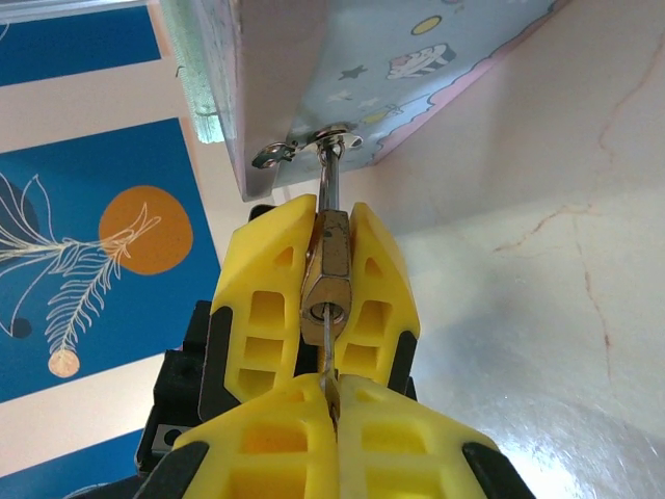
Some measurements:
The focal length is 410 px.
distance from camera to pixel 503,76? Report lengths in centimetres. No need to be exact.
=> 11cm
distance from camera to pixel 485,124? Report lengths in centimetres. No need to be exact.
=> 13cm
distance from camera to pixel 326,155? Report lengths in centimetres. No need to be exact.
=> 14cm
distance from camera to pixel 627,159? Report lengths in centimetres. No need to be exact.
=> 9cm
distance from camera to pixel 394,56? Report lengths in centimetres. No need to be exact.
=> 9cm
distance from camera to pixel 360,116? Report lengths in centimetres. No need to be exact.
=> 13cm
